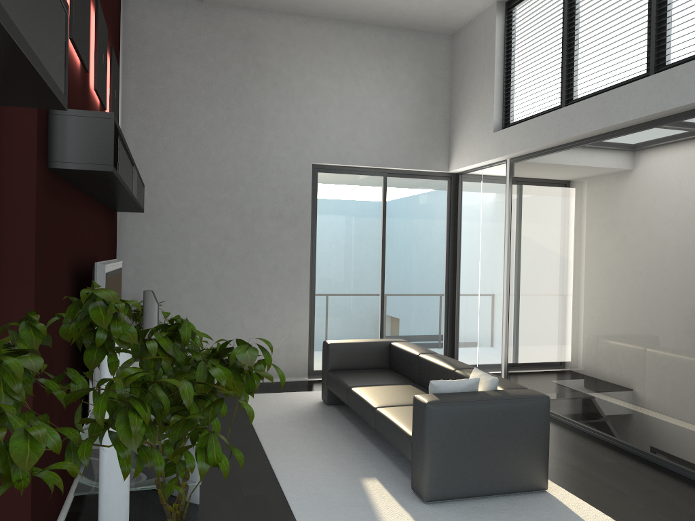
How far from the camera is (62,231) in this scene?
3.42m

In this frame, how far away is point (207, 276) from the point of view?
712 cm

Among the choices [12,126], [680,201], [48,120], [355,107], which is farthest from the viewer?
[355,107]

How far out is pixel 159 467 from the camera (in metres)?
1.18

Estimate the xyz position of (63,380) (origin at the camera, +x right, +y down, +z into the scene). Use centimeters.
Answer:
(-168, 71, 355)

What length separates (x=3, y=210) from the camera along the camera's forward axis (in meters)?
2.72

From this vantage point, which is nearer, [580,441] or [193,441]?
[193,441]

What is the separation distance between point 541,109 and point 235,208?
11.9 feet

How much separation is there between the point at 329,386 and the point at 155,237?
106 inches

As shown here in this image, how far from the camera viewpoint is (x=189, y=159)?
23.1ft

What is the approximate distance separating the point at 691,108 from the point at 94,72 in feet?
14.7

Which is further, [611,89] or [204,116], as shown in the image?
[204,116]

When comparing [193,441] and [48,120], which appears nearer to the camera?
[193,441]

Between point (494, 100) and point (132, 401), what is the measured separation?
6.55 meters

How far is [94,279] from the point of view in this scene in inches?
150

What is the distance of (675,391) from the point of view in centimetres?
453

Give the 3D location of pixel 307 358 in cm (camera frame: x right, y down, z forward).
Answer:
(-49, 122, 748)

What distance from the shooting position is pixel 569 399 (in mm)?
5718

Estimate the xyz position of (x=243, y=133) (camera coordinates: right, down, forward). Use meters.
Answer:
(-1.25, -1.52, 7.21)

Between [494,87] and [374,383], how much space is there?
3665mm

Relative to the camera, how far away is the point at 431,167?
7.90m

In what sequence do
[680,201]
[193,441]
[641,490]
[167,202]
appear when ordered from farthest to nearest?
[167,202] → [680,201] → [641,490] → [193,441]

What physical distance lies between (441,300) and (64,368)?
17.8ft
